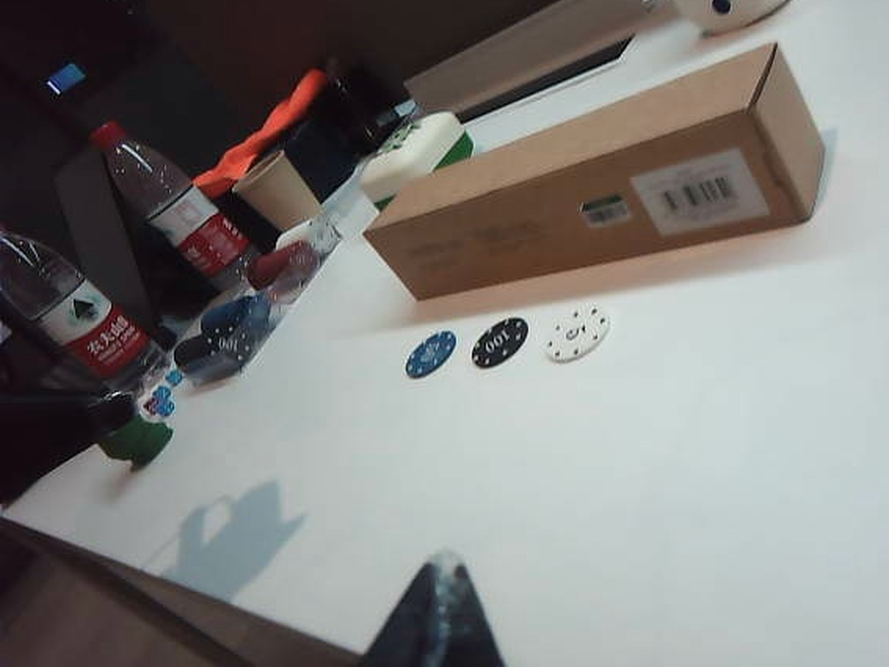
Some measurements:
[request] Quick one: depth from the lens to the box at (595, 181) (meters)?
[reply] 0.380
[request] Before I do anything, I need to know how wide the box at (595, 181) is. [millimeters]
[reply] 90
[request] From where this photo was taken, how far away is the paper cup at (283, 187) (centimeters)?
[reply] 83.1
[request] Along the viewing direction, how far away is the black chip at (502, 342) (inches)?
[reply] 16.3
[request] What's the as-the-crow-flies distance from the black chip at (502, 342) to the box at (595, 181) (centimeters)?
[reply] 10.7
